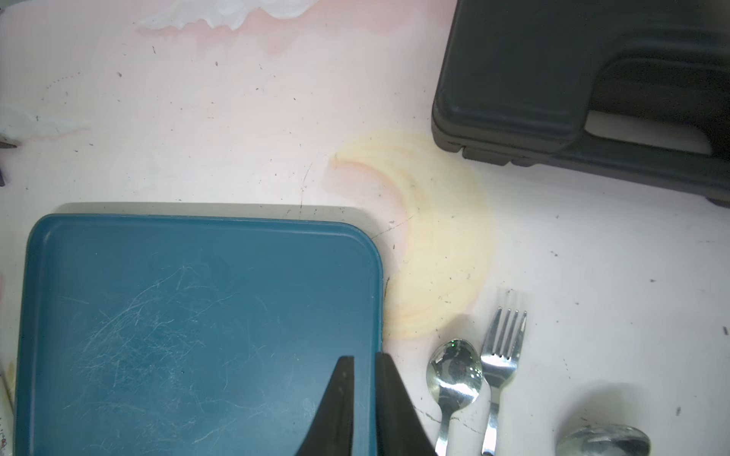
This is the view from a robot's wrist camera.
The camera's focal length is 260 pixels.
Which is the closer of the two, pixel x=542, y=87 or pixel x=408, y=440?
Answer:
pixel x=408, y=440
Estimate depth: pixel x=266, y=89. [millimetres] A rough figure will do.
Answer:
230 mm
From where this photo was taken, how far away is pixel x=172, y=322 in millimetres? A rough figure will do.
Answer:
236 mm
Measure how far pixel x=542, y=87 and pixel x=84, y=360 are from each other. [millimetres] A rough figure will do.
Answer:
432 mm
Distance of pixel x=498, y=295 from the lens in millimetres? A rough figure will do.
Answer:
180 mm
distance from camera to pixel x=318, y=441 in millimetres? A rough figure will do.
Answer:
59 mm
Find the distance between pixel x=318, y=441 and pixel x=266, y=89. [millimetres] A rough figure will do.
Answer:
246 mm
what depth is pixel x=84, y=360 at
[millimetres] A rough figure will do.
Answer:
256 mm
